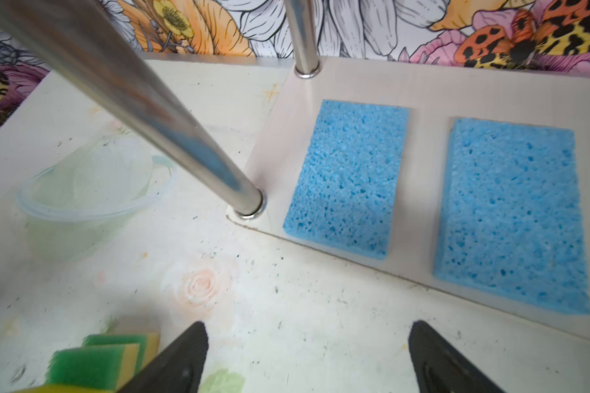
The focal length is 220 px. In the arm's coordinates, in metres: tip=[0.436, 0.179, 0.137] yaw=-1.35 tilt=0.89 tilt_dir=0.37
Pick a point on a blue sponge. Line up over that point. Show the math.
Blue sponge: at (342, 203)
Where the gripper would land: (330, 320)
Error right in the picture ≈ 0.018 m
Error up in the picture ≈ 0.076 m
Picture right, in the arm's axes = (cos(yaw), sin(yaw)) = (cos(-1.35), sin(-1.35)) = (0.219, -0.976)
Picture up, in the arm's axes = (-sin(yaw), cos(yaw)) = (0.976, 0.219)
Move = error right × picture right + error up × picture up = 0.018 × (0.219, -0.976) + 0.076 × (0.976, 0.219) = (0.078, -0.001) m
Target = tip + move = (0.436, 0.179) + (0.078, -0.001) = (0.514, 0.178) m
Length of the move = √(0.078² + (-0.001)²) = 0.078 m
Lined up to begin with (within 0.02 m)? 0.078 ≥ 0.02, so no
